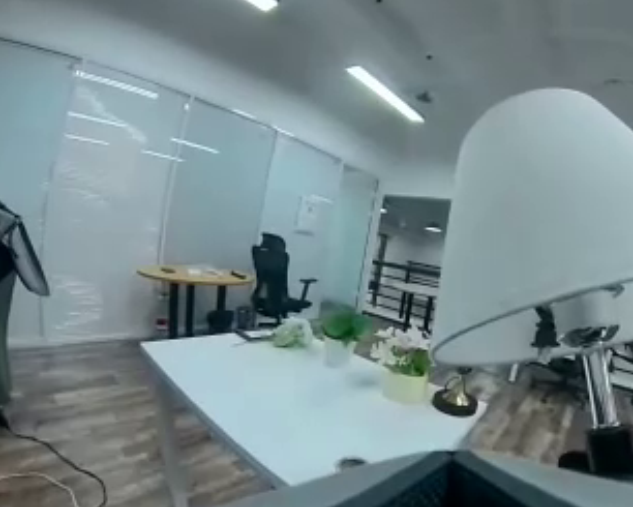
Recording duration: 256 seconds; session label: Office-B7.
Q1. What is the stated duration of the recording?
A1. The stated duration of the recording is 256 seconds.

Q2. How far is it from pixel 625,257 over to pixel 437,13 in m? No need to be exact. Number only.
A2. 3.8

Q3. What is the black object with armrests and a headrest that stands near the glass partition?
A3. An office chair

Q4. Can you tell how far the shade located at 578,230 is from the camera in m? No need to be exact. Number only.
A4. 0.1

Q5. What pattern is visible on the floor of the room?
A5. The floor has a wood-grain plank pattern in mixed brown and grey tones.

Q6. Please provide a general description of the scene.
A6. The photo shows an office-like room with a white table holding several potted plants, and a large white lamp shade in the right foreground. Behind the table are a small wooden-topped table, a black chair and a long glass partition. Bright strip lights are mounted on the ceiling.

